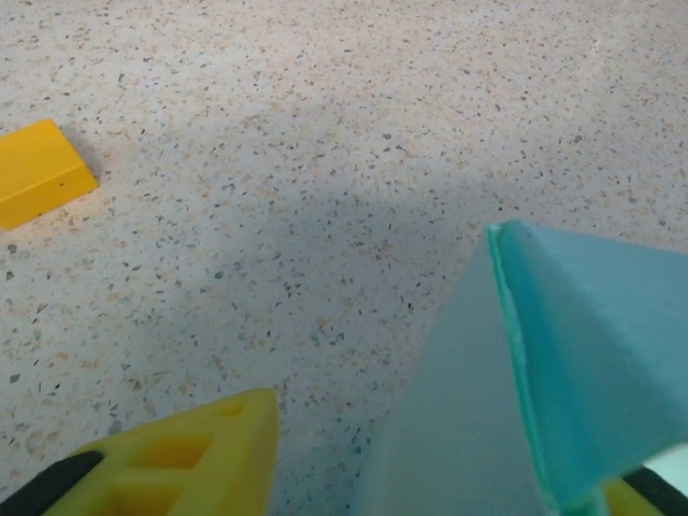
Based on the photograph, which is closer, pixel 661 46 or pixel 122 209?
pixel 122 209

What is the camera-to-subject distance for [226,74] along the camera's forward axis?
0.223m

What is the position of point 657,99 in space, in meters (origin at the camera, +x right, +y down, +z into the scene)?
(0.195, -0.098, 0.258)

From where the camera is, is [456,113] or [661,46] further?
[661,46]

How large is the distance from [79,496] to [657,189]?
0.268 metres

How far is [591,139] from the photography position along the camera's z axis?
0.763ft

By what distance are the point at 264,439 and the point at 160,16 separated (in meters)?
0.253

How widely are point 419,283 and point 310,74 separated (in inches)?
5.29

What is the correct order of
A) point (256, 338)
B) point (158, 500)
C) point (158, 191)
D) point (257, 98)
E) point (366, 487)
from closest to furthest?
point (158, 500) → point (366, 487) → point (256, 338) → point (158, 191) → point (257, 98)

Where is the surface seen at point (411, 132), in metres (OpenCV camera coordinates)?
(0.035, -0.065, 0.217)

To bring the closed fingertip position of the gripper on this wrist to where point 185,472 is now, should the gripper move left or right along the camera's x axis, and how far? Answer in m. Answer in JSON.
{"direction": "left", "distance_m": 0.024}

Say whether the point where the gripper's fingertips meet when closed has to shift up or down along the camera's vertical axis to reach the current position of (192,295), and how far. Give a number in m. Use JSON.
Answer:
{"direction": "up", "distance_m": 0.020}

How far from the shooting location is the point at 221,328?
0.511 feet

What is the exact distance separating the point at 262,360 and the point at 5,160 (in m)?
0.128

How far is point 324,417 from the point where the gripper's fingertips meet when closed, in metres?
0.056

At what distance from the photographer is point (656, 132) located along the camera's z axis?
0.794 ft

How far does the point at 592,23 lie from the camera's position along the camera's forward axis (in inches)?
11.52

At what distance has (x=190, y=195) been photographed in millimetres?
183

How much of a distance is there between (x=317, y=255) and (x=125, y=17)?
0.187 m

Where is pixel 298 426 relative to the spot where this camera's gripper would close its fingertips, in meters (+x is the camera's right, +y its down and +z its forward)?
(-0.017, 0.023, 0.049)

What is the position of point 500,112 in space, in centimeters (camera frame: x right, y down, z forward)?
(8.8, -8.2, 23.4)

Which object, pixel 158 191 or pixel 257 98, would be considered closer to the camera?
pixel 158 191

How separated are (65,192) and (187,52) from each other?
10.8cm

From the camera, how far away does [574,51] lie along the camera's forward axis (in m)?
0.273

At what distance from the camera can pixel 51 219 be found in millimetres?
169

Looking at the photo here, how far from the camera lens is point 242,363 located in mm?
150

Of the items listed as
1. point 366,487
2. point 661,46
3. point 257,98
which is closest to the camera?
point 366,487
